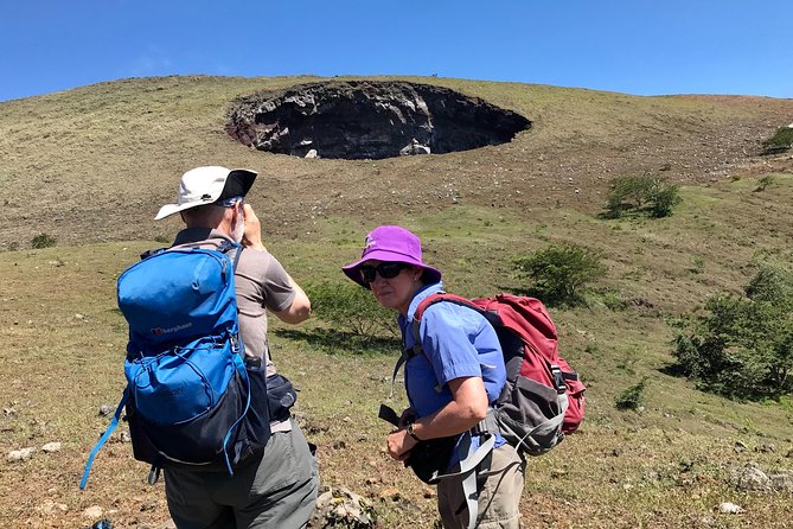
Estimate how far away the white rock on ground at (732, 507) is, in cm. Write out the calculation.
Endpoints: (717, 508), (744, 509)
Actual size ≈ 18.7 cm
Apparent size = sqrt((744 - 717)^2 + (509 - 508)^2) = 27 px
Focal length ≈ 530 px
Depth = focal length * actual size / apparent size = 530 * 18.7 / 27 = 367.1 cm
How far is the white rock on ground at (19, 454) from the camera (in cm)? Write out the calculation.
Endpoints: (6, 457), (34, 451)
Actual size ≈ 25.3 cm
Apparent size = sqrt((34 - 6)^2 + (457 - 451)^2) = 29 px
Depth = focal length * actual size / apparent size = 530 * 25.3 / 29 = 462.4 cm
